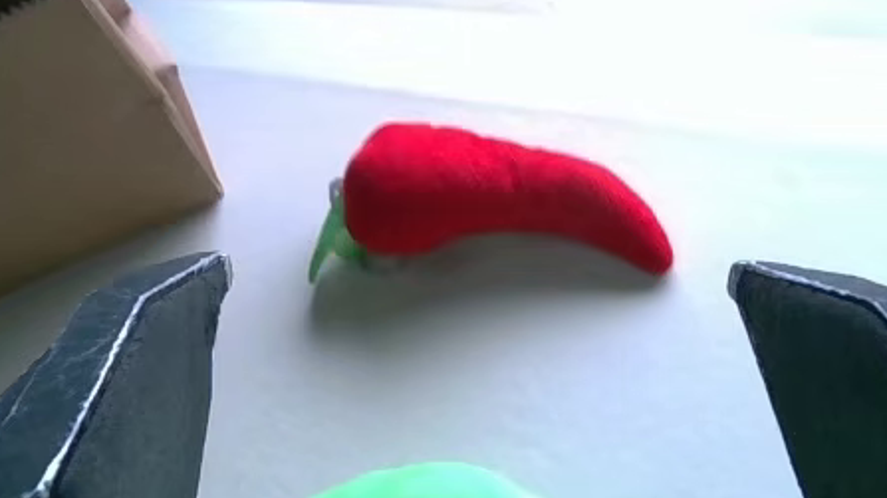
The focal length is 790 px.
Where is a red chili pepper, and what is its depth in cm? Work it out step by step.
Location: (423, 187)
Edge pixels: (335, 202), (640, 197)
Apparent size = √((640 − 335)² + (202 − 197)²) = 305 px
Physical size ≈ 7.9 cm
Distance from the camera = focal length × physical size ÷ apparent size = 790 × 7.9 ÷ 305 = 20.5 cm
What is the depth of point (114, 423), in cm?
6.6
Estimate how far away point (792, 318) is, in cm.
9.1
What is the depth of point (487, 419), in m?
0.19
